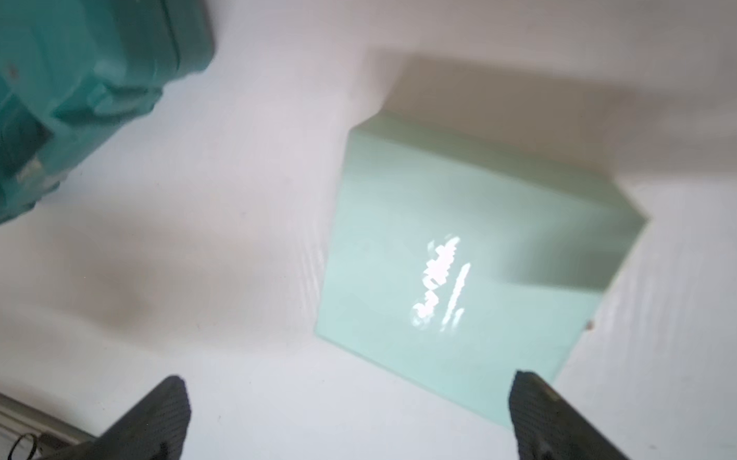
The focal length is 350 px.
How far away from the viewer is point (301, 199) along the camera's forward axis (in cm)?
16.6

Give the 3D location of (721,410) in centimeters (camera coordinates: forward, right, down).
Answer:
(15.5, 13.6, 6.5)

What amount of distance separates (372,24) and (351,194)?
0.06 metres

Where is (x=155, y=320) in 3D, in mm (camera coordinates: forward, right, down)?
(239, -151, 59)

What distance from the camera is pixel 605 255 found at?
4.40 inches

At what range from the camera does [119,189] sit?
0.20 metres

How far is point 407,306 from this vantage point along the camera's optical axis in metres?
0.14

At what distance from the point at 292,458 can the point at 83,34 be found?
262 millimetres

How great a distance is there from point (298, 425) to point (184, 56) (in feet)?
0.71

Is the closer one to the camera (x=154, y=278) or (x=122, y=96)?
(x=122, y=96)

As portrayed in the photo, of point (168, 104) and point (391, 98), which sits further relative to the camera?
point (168, 104)

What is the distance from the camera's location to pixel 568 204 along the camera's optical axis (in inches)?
4.28

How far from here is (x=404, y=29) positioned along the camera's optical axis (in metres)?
0.13

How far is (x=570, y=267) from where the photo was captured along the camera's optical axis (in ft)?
0.38

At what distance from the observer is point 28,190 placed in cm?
19.3

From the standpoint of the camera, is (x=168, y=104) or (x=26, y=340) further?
(x=26, y=340)

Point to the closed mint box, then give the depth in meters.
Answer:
(474, 266), 0.124 meters

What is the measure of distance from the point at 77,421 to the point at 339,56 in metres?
0.48
